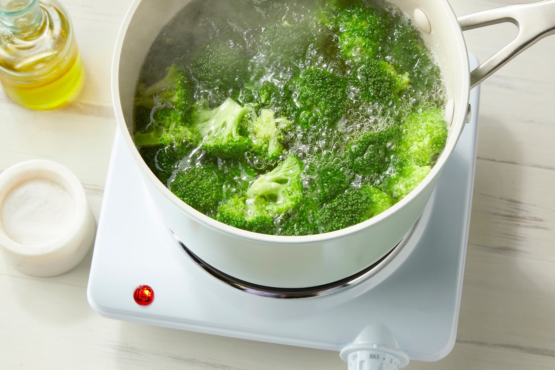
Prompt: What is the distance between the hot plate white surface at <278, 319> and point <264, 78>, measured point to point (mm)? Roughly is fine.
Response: 148

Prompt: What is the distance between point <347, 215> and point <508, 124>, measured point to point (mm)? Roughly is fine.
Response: 211

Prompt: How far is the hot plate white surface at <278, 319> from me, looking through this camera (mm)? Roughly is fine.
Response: 500

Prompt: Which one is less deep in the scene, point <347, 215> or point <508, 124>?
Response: point <347, 215>

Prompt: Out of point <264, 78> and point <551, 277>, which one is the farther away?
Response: point <551, 277>

